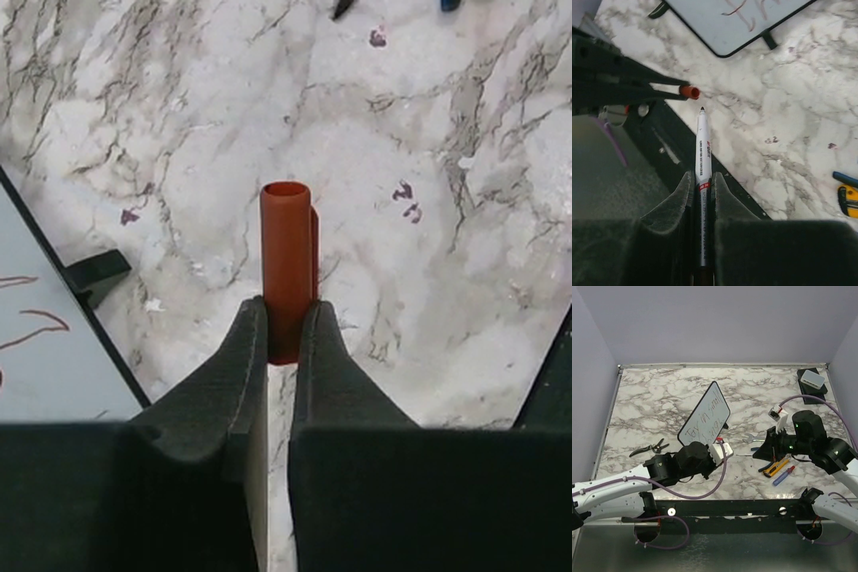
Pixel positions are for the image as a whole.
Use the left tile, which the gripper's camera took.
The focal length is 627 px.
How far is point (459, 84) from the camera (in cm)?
30.6
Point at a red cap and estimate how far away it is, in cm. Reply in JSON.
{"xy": [286, 236], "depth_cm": 13.1}
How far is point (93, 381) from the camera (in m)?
0.262
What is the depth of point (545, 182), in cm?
29.7
